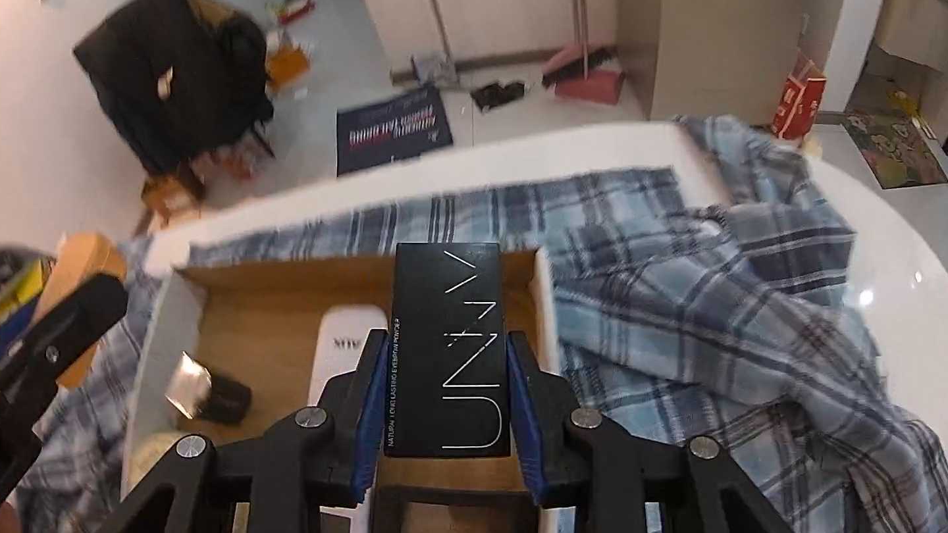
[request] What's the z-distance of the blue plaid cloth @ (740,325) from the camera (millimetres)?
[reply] about 149 millimetres
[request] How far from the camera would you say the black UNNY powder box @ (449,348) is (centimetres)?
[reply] about 11.2 centimetres
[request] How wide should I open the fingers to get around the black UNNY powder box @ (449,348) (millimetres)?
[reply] about 33 millimetres
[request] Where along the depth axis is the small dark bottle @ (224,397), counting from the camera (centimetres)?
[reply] about 19.0 centimetres
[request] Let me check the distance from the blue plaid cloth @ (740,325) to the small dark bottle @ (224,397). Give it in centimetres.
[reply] about 27.0 centimetres
